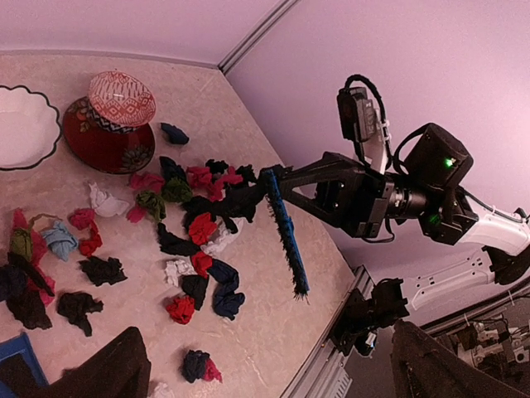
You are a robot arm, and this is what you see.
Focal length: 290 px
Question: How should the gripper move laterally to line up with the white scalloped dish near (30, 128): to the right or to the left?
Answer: left

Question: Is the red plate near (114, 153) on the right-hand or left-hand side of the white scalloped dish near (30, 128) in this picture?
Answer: right

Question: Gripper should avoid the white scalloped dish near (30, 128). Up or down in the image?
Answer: down

